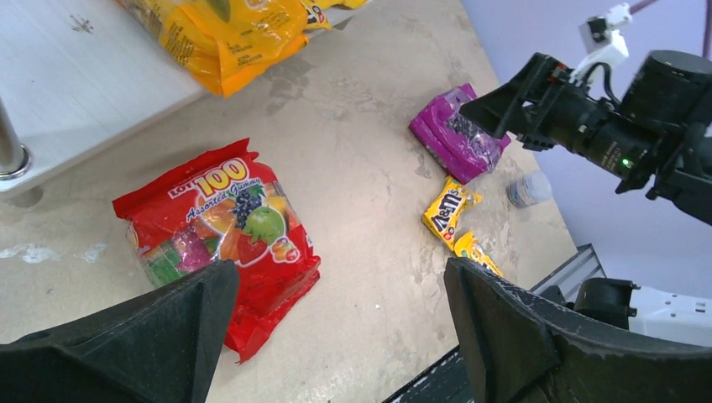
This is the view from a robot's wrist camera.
Direction to move the gripper sideways, toward the purple bag near (461, 146): right.
versus the purple bag near (461, 146), the red bag near (211, 213) in camera depth: closer
toward the red bag near (211, 213), the camera-relative depth direction for the small yellow packet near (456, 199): closer
In the image, the sideways direction away from the small yellow packet for the gripper is left.
Best lateral move for the gripper to clear the red bag near (211, 213): right.
In this shot, the vertical image direction of the red bag near (211, 213) with respect to the purple bag near (461, 146) is down.
